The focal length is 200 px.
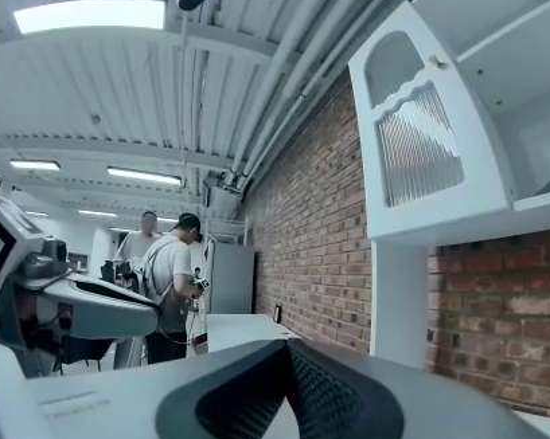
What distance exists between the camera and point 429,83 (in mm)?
319

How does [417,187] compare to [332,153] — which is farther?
[332,153]

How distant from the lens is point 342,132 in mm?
1150

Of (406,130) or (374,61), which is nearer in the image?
(406,130)

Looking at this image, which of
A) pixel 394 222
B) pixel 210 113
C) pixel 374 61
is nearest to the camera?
pixel 394 222

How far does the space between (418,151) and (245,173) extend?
246.0 cm

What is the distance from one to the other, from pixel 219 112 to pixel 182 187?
164.9cm

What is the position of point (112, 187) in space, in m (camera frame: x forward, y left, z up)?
(4.086, 3.798, 0.816)

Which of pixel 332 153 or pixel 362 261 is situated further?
pixel 332 153

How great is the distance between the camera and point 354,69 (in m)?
0.572

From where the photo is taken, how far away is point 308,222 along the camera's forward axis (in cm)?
138.8

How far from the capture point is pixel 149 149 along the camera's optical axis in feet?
8.843

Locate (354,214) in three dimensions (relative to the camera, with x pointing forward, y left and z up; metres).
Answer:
(0.958, -0.390, 0.030)

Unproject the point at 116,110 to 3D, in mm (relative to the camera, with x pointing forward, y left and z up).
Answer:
(1989, 1913, 1343)

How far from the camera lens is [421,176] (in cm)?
34.0

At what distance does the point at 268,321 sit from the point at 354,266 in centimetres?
109.5

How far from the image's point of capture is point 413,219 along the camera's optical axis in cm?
34.4

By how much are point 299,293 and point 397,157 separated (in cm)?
117.4

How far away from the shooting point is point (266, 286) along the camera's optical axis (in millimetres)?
2026

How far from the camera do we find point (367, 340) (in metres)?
0.727

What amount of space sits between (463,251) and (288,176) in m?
1.569

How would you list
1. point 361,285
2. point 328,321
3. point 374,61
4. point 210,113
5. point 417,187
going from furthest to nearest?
point 210,113 → point 328,321 → point 361,285 → point 374,61 → point 417,187

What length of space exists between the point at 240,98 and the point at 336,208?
164.3 centimetres
